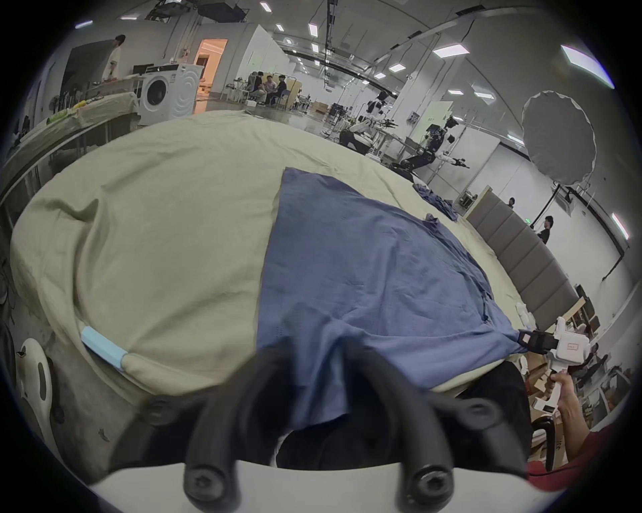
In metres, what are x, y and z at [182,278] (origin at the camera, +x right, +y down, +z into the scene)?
(-0.122, 0.019, 0.138)

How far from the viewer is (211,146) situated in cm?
34.2

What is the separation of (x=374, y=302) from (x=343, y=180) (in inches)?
14.47

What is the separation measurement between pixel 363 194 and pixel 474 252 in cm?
63.0

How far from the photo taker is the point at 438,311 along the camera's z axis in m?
0.257

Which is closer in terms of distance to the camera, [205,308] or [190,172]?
[205,308]

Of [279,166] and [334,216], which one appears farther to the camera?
[279,166]

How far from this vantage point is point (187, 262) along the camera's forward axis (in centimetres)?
15.0

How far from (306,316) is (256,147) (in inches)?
18.16

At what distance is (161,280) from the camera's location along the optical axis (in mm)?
126

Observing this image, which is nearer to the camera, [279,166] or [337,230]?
[337,230]

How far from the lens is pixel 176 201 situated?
19.1cm

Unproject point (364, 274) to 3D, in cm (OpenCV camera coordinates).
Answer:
(5.7, 2.2, 24.4)

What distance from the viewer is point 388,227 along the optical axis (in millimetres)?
374

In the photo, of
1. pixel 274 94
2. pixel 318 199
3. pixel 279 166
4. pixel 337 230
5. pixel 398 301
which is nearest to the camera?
pixel 398 301

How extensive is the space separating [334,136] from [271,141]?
4.178 meters

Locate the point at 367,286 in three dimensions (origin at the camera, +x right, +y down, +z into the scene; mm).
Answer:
(59, 36, 231)

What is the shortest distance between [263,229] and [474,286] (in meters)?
0.488

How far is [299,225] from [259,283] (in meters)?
0.112

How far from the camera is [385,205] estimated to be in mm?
443

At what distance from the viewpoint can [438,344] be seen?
204mm

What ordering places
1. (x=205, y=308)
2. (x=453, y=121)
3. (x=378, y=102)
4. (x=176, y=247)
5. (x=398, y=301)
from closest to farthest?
1. (x=205, y=308)
2. (x=176, y=247)
3. (x=398, y=301)
4. (x=453, y=121)
5. (x=378, y=102)

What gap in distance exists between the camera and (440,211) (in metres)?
0.884
